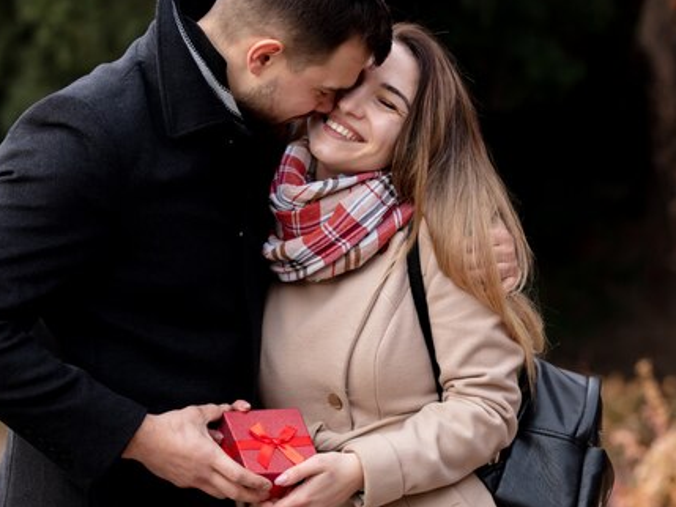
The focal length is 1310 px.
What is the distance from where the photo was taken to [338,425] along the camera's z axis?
8.53 ft

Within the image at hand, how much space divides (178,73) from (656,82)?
5.24 meters

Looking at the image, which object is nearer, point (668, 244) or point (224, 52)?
point (224, 52)

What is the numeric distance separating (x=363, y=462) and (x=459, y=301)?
0.35 meters

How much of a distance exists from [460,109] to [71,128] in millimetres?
824

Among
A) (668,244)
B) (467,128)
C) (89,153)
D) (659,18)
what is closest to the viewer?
(89,153)

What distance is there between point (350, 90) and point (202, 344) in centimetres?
58

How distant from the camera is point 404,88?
2.65 meters

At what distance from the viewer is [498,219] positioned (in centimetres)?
267

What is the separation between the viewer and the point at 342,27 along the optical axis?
2.44 m

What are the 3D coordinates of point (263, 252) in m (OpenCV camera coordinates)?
(-0.15, 0.00, 2.63)

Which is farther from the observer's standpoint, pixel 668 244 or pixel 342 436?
pixel 668 244

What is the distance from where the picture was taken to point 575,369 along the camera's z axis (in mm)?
9417

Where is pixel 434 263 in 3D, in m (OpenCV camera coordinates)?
(0.18, 0.02, 2.53)

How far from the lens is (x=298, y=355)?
2.61m

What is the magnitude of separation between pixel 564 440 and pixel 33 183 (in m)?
1.18

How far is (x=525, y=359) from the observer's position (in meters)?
2.60

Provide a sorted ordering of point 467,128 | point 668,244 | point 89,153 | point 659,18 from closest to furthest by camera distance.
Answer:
point 89,153 → point 467,128 → point 659,18 → point 668,244

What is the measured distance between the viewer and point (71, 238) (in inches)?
88.2

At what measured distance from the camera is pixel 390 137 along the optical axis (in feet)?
8.59

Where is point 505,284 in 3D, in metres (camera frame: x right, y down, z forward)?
(0.33, 0.06, 2.60)

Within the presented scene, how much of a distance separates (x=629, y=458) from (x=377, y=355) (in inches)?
136
